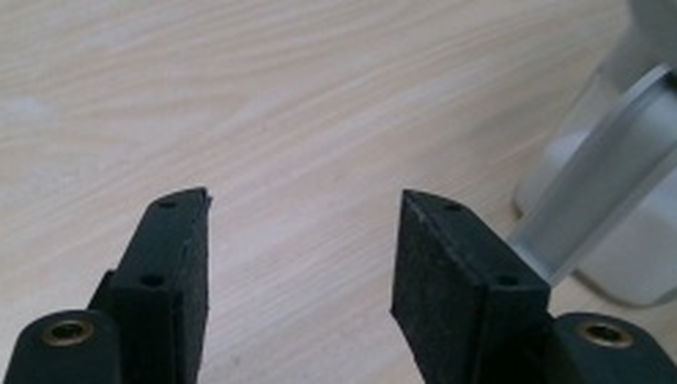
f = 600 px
how far away is the cup at (675, 160) from the camera in this shot Answer: 168 mm
Checking: how far is the cup at (675, 160) from the spot at (642, 196)? Answer: 12 mm
What's the camera depth reading for the spot at (149, 42)? Answer: 278 mm
